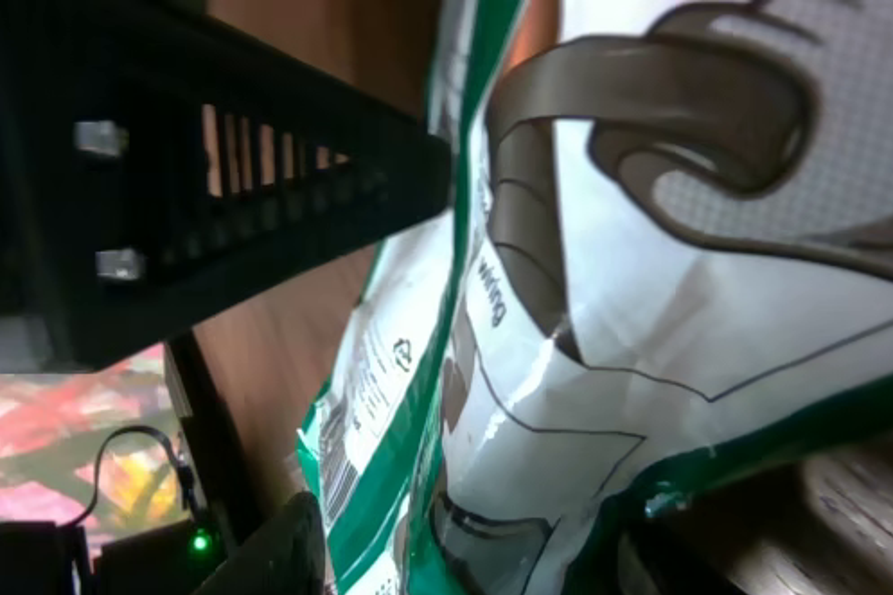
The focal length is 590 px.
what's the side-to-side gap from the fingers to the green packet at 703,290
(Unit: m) 0.031 to the right
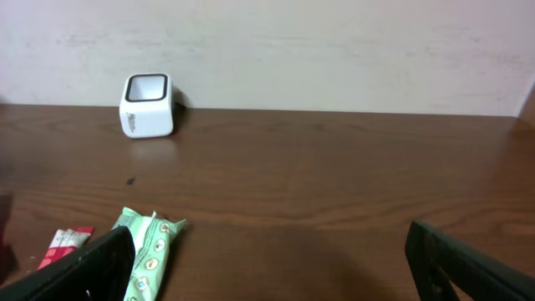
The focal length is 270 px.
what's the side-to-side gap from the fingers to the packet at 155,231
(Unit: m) 0.112 to the left
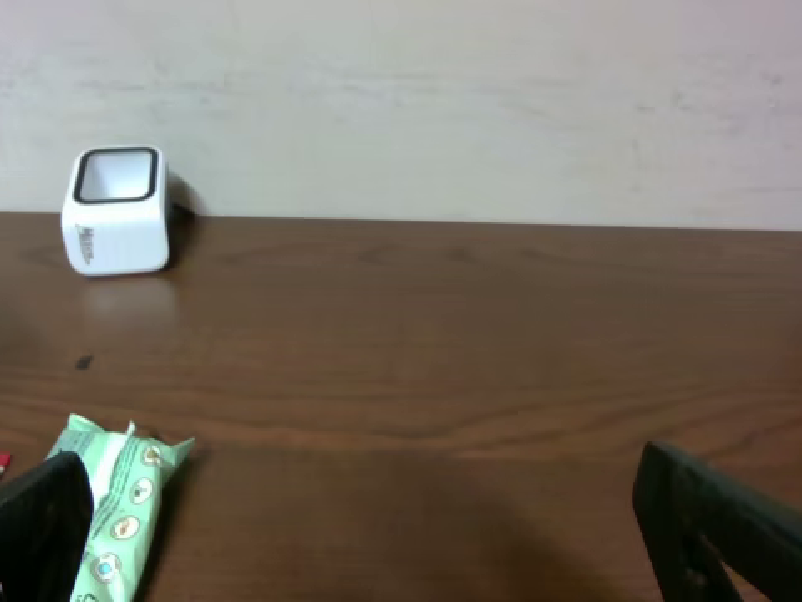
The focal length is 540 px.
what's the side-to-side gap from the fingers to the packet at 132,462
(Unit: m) 0.108 to the left
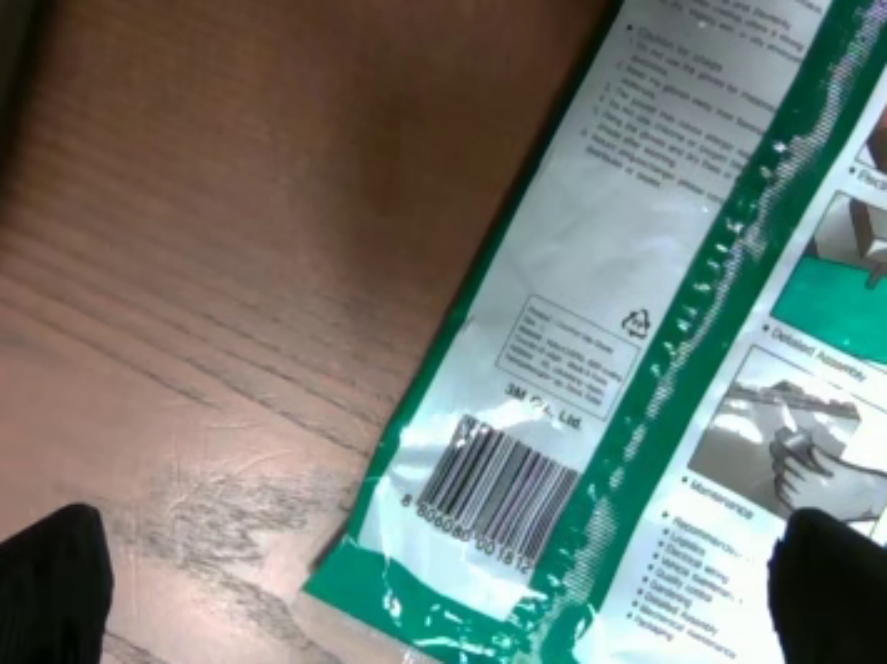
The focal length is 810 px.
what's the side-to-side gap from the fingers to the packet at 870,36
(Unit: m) 0.117 to the right
